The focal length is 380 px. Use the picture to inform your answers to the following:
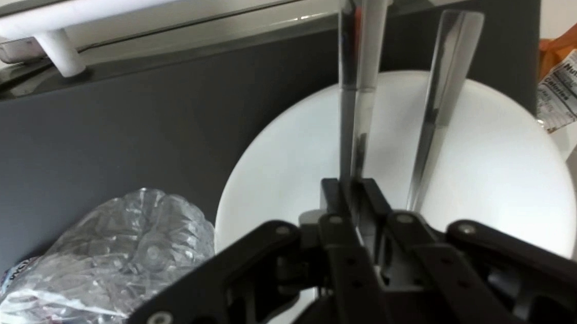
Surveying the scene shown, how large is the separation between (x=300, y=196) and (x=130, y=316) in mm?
106

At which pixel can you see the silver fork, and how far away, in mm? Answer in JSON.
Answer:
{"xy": [356, 84], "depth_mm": 145}

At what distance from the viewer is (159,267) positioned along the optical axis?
0.16 meters

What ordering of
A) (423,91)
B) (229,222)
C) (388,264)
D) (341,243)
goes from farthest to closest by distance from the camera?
(229,222) → (423,91) → (388,264) → (341,243)

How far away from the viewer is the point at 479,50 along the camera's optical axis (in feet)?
0.56

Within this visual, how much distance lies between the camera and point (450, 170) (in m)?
0.17

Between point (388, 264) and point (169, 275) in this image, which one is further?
point (169, 275)

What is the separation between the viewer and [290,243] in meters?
0.12

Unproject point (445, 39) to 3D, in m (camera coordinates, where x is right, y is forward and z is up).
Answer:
(0.060, 0.146, 0.047)

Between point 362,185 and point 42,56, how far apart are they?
10.95 inches

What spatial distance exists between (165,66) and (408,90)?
10.9 centimetres

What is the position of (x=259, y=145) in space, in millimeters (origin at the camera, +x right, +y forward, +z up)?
(-13, 165, 7)

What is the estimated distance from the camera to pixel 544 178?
6.60 inches

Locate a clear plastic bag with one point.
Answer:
[120, 263]

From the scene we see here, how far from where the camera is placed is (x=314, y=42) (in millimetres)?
169

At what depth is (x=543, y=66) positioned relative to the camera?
0.29m

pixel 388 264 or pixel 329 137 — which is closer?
pixel 388 264

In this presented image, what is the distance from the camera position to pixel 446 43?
0.15m

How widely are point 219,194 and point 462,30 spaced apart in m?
0.13
